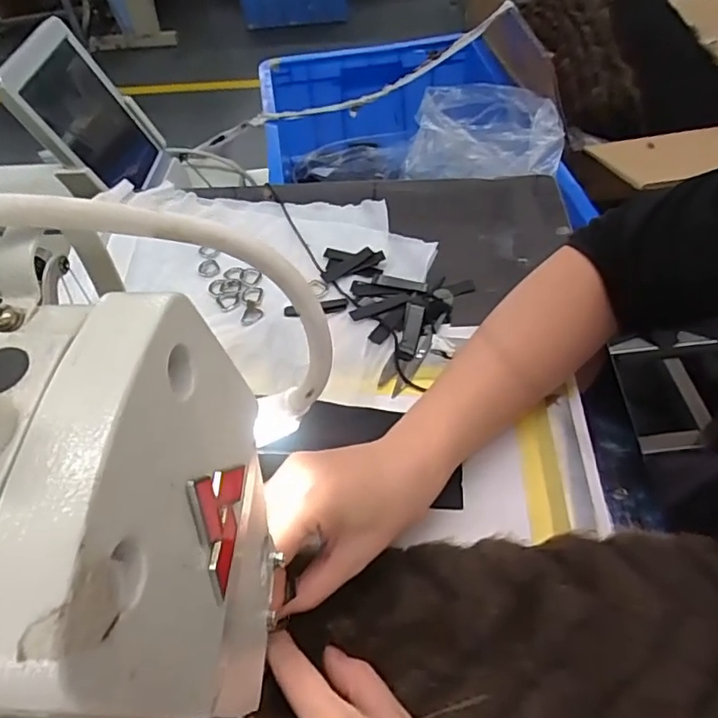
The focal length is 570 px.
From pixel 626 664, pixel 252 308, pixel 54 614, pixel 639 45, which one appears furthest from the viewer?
pixel 639 45

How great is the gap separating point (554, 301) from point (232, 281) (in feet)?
0.89

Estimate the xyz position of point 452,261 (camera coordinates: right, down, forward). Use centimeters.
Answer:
(8.2, -8.6, 49.6)

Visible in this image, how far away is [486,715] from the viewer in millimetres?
298

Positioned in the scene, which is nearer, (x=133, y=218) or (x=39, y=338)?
(x=39, y=338)

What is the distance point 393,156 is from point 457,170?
37.2 cm

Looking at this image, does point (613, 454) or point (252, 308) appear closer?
point (613, 454)

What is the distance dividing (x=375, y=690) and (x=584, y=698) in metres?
0.10

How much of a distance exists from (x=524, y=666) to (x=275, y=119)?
700mm

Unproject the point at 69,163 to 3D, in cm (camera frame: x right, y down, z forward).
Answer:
(-31.2, -21.2, 59.7)

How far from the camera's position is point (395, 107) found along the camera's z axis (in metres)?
0.94

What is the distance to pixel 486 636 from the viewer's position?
0.32m

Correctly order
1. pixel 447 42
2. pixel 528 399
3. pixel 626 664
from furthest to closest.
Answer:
pixel 447 42 → pixel 528 399 → pixel 626 664

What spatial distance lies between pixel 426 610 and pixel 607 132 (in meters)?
0.69

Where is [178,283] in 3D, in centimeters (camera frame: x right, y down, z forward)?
(-15.8, -6.8, 49.5)

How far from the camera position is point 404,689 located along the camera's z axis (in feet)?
1.00

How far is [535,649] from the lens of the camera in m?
0.31

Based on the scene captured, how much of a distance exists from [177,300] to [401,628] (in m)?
0.24

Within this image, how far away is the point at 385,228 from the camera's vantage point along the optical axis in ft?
1.70

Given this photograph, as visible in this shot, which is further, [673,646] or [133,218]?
[673,646]

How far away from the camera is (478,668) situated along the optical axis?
1.014 feet

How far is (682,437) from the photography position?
1.04 meters

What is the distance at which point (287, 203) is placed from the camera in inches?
21.70
